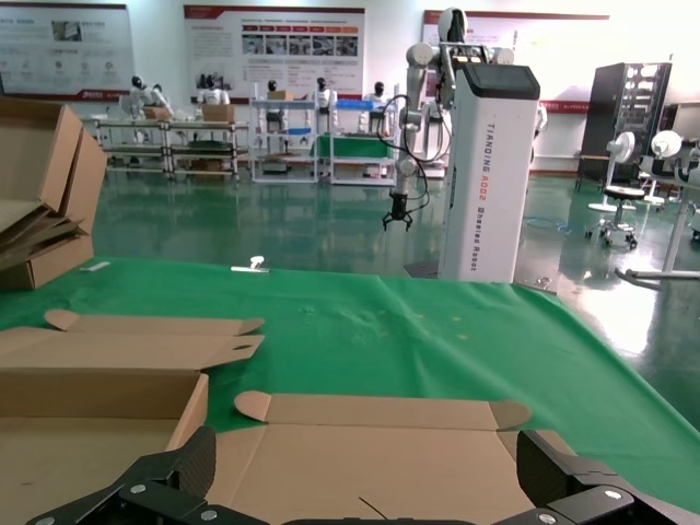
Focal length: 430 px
Query: Looking at this photo, what's the depth of the spot at x=141, y=96?
Result: About 5532 mm
Query: Report the depth difference of the spot at x=638, y=278 with respect to the spot at x=288, y=420.
Result: About 2482 mm
Query: Need depth of the spot at x=263, y=408 from the camera.
Result: About 450 mm
